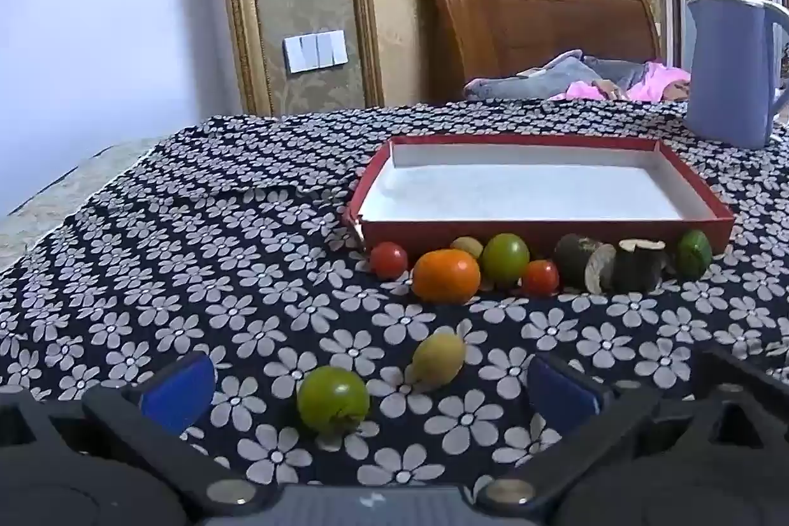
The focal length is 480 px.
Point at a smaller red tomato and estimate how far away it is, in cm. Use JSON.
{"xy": [387, 261], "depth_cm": 34.4}
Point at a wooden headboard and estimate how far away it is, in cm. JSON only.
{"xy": [490, 19], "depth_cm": 140.8}
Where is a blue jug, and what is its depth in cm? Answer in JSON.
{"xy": [735, 102], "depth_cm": 53.3}
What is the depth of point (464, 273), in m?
0.300
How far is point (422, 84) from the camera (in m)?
1.429
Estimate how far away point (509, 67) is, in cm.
148.8
